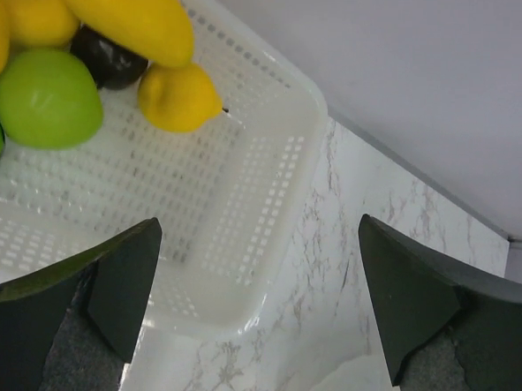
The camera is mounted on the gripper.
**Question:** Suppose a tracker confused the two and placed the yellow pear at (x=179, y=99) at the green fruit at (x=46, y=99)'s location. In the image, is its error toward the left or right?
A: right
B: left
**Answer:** B: left

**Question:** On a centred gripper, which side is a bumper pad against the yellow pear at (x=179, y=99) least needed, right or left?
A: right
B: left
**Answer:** A: right

